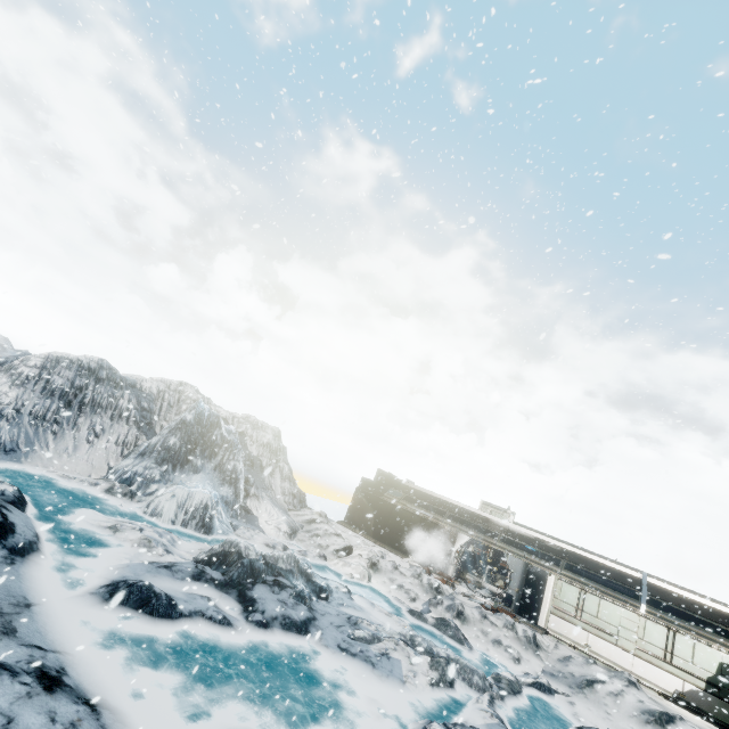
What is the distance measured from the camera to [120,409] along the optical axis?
67.8 ft

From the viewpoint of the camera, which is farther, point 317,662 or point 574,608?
point 574,608

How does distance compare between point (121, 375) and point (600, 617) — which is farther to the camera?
point (121, 375)

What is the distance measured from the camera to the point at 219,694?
7.45 metres

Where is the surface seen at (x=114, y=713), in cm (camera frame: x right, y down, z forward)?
(-397, 555, 579)

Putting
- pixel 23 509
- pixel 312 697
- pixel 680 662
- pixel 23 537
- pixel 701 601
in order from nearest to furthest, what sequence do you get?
pixel 312 697
pixel 23 537
pixel 23 509
pixel 680 662
pixel 701 601

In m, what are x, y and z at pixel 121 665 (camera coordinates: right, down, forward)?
(-4.70, 5.82, 7.04)

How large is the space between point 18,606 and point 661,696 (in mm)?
24129

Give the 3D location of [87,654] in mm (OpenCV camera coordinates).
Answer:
(-5208, 5443, 6844)

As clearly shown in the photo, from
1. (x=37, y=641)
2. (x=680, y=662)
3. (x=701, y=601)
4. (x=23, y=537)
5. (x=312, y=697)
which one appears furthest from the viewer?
(x=701, y=601)

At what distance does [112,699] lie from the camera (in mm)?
6094

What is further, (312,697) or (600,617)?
(600,617)

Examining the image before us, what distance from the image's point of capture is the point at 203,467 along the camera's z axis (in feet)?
67.6

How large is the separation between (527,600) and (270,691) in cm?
1745

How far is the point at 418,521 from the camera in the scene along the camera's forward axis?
25078mm

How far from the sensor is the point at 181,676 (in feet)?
24.5

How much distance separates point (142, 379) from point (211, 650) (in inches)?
788

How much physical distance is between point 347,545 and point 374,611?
629 cm

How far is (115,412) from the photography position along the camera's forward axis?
20.4 m

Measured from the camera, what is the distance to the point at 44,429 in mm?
17000

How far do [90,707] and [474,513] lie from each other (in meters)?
24.4

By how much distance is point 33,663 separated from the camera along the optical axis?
5.79 meters

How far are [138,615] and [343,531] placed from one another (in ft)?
58.3
